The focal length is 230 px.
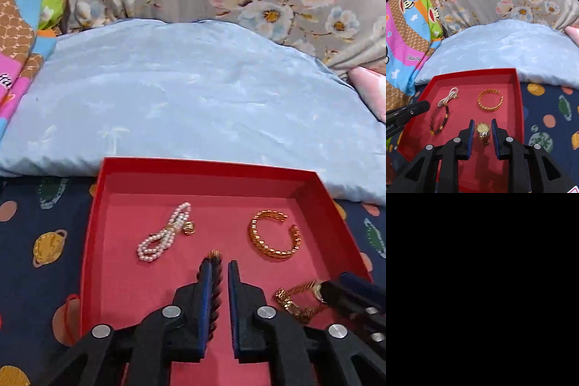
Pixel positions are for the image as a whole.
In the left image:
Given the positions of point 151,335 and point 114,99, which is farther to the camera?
point 114,99

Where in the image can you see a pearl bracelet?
[163, 234]

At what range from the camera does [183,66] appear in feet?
1.452

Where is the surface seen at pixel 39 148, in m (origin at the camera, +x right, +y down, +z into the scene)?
(-0.173, -0.052, 0.214)

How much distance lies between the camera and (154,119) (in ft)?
0.918

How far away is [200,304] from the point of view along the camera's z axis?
0.079 metres

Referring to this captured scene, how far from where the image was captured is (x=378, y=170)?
13.64 inches

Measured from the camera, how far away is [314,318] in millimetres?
169

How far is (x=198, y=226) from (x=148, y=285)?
79 millimetres

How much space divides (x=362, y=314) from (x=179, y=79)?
0.421 meters

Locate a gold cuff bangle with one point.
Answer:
(274, 235)

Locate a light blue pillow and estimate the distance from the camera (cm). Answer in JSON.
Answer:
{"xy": [201, 106], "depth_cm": 32.4}

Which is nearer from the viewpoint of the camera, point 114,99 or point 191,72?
point 114,99

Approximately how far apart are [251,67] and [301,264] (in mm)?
534

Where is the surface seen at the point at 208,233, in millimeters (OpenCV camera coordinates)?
(15, 40, 225)

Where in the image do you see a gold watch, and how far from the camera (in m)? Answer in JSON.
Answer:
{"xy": [298, 299], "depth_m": 0.185}

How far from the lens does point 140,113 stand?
283 mm

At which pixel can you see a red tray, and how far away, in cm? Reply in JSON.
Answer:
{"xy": [96, 227], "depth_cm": 17.4}

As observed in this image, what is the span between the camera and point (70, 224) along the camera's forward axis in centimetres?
20.6

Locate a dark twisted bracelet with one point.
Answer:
(216,286)

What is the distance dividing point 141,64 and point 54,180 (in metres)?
0.297

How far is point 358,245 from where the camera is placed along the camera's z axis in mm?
247

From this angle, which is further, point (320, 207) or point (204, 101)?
point (204, 101)
